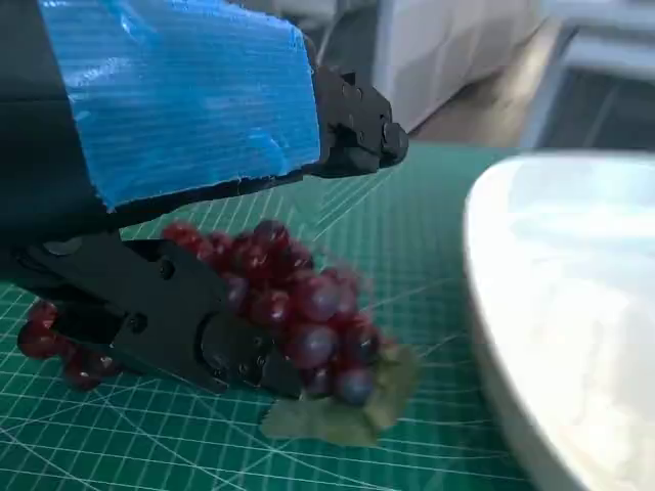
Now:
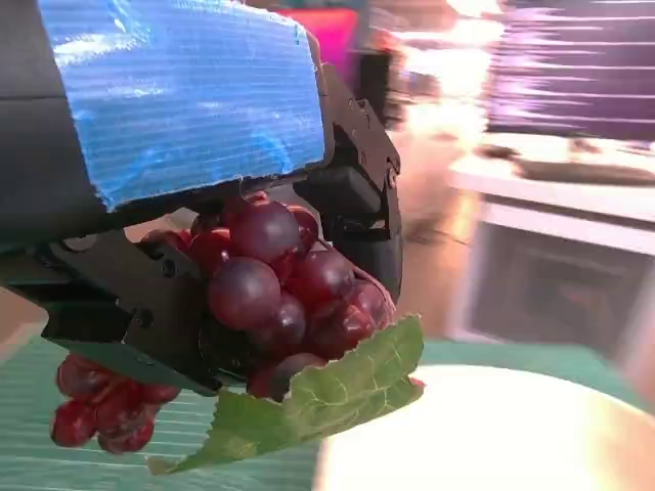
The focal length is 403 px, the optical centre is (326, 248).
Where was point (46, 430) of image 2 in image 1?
hidden
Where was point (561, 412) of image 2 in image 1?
out of view
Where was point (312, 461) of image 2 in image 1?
[447, 254]
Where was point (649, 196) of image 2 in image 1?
out of view
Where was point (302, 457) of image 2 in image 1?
[435, 250]
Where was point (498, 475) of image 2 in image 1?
out of view
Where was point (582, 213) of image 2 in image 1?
out of view
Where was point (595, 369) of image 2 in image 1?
out of view
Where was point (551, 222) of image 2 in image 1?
out of view
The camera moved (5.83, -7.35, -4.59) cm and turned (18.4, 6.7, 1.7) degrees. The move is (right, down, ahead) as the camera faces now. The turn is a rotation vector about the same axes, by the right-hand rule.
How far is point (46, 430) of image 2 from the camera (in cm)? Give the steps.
Match in image 1: hidden, so can't triangulate
Estimated depth ≈ 29.9 cm
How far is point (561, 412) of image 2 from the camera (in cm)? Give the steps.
Match in image 1: out of view, so can't triangulate
Estimated depth ≈ 29.8 cm
